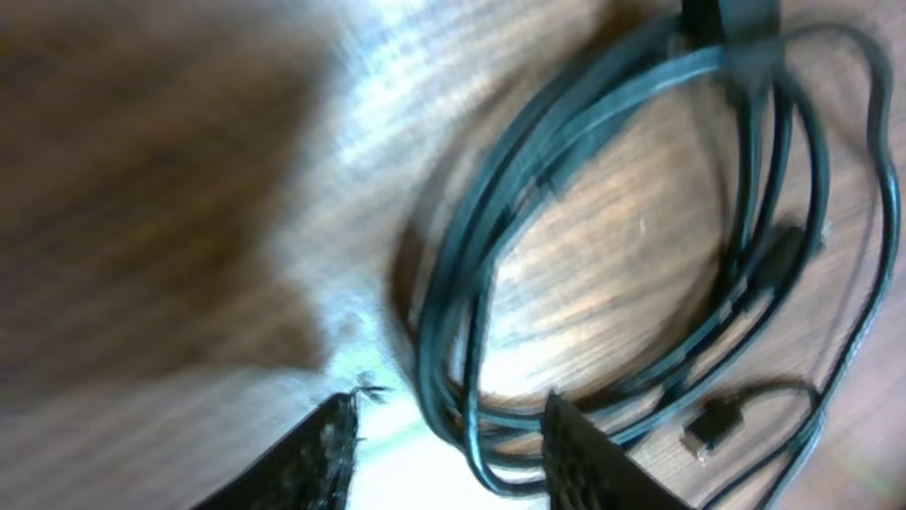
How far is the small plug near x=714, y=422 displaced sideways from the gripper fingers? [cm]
right 10.4 centimetres

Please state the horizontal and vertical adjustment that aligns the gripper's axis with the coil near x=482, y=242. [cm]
right 0.7 centimetres / up 2.9 centimetres

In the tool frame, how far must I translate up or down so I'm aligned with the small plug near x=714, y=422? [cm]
down 6.7 centimetres

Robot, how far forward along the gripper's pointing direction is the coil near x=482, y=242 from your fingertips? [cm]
2.3 centimetres

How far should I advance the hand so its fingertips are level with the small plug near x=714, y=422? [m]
0.063 metres

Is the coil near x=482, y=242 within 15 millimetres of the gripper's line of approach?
no

